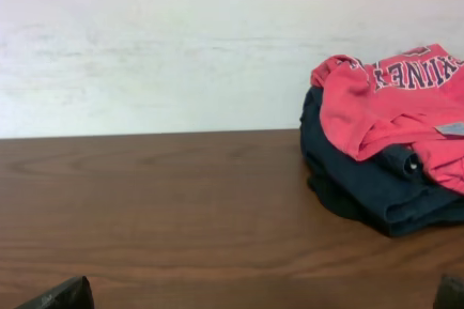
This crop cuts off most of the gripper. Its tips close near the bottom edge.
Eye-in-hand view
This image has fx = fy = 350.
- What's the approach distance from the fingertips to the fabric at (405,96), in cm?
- roughly 35.9 cm
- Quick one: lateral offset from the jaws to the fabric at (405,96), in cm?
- right 17.6 cm
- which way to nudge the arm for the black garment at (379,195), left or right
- right
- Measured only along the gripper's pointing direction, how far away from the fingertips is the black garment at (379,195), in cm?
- roughly 23.7 cm
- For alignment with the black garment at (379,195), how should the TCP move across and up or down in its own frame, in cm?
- right 11.7 cm, down 8.9 cm
